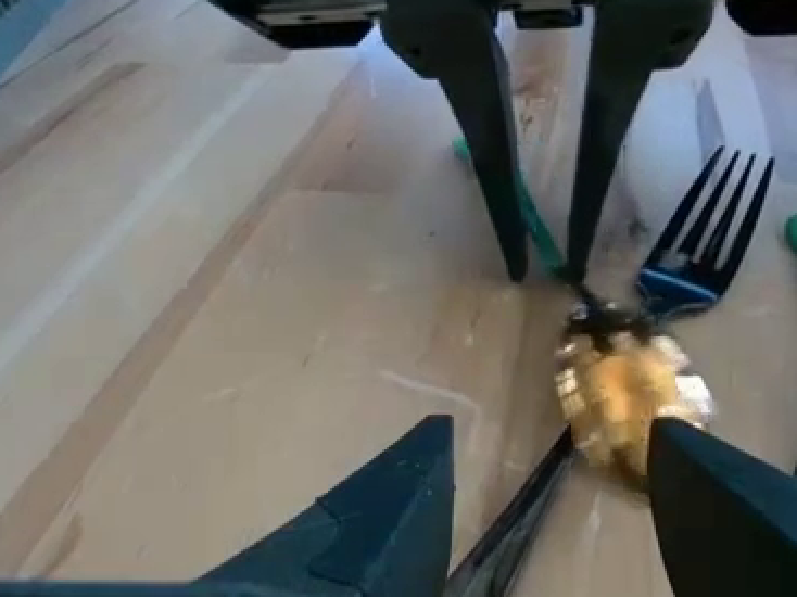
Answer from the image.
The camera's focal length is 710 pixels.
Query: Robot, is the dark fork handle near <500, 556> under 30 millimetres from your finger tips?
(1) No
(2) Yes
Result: 1
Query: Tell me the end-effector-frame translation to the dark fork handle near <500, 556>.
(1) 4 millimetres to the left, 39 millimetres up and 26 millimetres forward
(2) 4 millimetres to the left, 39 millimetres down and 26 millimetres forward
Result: 2
